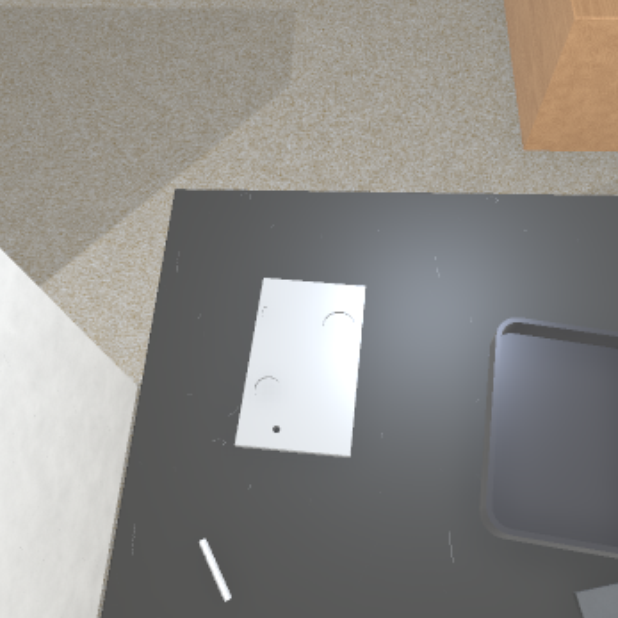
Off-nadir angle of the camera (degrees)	25
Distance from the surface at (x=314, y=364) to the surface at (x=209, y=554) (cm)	22.1
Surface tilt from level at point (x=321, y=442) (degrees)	1
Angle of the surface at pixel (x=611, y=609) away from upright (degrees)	90
